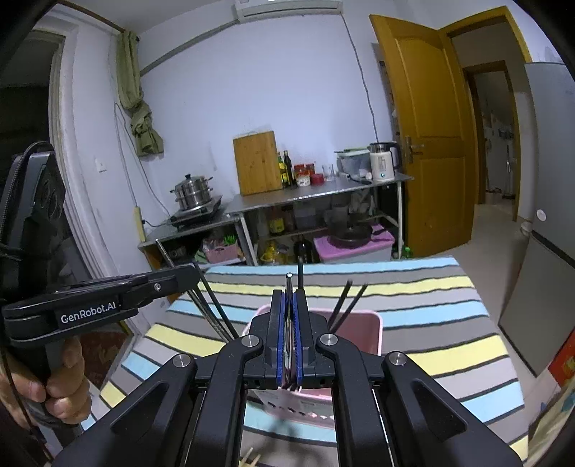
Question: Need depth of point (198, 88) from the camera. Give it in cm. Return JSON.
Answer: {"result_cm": 130.2}

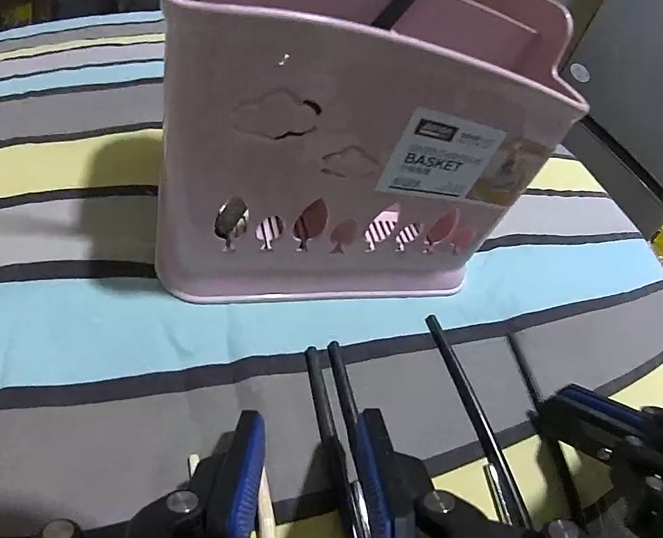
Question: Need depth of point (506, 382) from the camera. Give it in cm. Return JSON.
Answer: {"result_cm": 17.3}

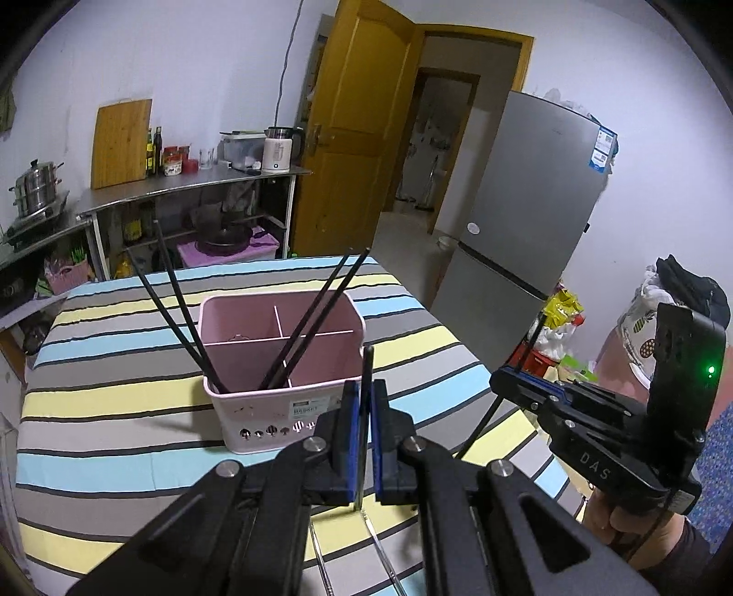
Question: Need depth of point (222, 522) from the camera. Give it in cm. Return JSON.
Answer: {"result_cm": 4.7}

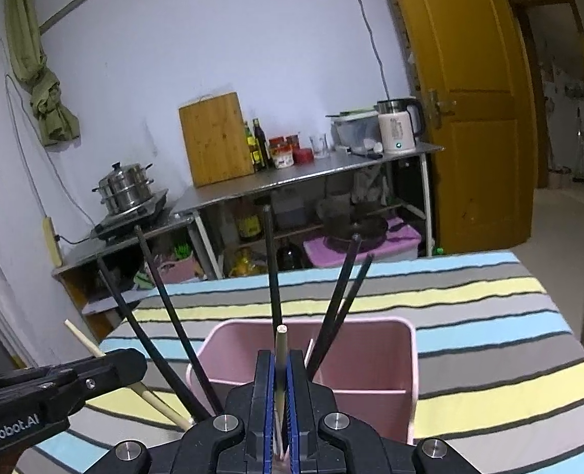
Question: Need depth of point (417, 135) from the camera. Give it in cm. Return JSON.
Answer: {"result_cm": 125.1}

